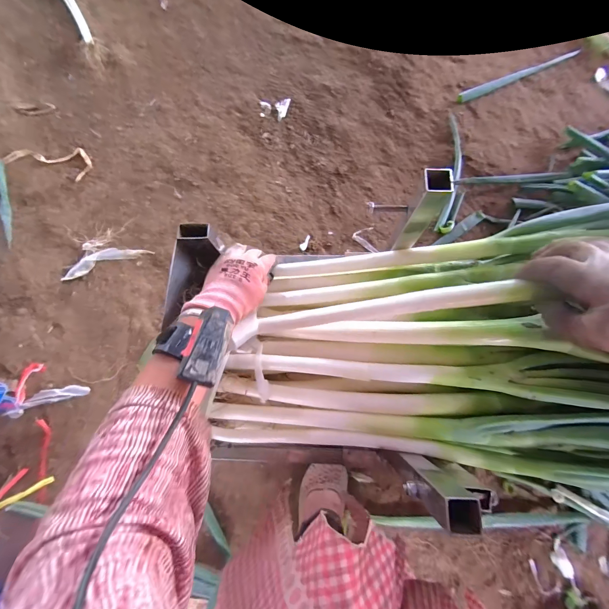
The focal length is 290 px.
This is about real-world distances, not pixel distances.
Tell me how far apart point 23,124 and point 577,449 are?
1.38 metres

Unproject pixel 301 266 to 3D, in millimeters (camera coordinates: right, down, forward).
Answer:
(-5, -55, 423)

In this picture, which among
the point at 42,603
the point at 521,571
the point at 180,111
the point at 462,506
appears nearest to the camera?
the point at 42,603

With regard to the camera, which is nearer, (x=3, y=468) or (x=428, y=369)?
(x=428, y=369)

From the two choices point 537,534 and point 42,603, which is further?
point 537,534

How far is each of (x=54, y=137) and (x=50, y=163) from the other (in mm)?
91

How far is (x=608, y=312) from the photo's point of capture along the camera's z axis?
0.760 ft

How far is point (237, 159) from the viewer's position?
79.3cm

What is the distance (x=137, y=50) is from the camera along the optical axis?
893 millimetres

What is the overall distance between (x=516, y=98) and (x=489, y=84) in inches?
3.55

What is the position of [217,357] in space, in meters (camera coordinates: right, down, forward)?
(-0.078, 0.047, 0.261)

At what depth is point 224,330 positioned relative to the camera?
268 mm

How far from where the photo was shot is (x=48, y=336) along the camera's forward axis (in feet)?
2.26

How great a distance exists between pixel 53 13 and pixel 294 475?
4.906ft

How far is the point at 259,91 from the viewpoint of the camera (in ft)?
2.77

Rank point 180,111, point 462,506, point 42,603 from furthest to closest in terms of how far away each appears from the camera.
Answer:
point 180,111 > point 462,506 > point 42,603

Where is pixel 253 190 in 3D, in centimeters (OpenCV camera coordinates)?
(-13.5, -30.3, 77.0)

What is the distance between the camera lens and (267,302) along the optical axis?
0.41 metres

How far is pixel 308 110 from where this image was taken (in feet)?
2.73

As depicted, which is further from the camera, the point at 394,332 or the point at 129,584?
the point at 394,332

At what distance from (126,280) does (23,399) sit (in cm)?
33.9

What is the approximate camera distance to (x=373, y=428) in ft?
1.13

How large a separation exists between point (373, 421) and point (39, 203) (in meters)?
0.98
